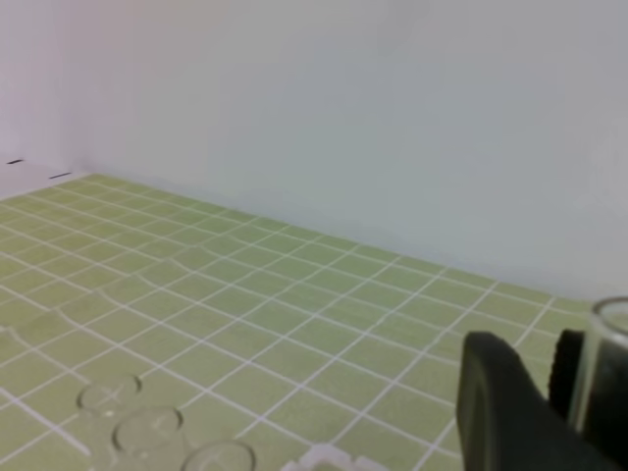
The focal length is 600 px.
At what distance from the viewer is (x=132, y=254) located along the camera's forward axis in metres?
0.588

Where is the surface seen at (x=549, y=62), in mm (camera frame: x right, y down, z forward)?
(180, -140, 442)

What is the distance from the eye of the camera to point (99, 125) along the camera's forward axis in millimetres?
812

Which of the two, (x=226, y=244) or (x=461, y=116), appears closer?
(x=461, y=116)

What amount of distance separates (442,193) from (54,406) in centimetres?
35.4

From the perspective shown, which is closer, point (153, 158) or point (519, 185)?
point (519, 185)

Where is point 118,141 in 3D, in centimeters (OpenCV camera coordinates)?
(-24.7, -14.8, 80.0)

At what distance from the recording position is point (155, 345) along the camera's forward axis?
0.434 meters

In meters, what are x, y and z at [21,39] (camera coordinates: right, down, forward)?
(-0.397, -0.300, 0.847)

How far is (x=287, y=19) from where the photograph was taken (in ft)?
1.854

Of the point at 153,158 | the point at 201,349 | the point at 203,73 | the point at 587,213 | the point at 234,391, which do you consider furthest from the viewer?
the point at 153,158

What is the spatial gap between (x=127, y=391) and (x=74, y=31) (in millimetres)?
564

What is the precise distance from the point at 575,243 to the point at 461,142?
122 millimetres

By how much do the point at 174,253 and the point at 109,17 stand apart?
32.6 cm

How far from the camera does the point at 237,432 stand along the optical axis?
13.66 inches

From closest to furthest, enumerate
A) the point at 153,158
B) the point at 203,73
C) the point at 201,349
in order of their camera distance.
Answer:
1. the point at 201,349
2. the point at 203,73
3. the point at 153,158

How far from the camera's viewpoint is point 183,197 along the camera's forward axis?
74.8cm

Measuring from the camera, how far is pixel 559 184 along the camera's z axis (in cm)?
47.1

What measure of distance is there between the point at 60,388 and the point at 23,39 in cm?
64.2

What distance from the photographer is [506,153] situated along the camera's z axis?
0.486 meters

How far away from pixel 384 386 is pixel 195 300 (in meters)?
0.186

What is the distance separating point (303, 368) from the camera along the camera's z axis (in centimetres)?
40.4

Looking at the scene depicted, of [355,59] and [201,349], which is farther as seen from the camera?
[355,59]
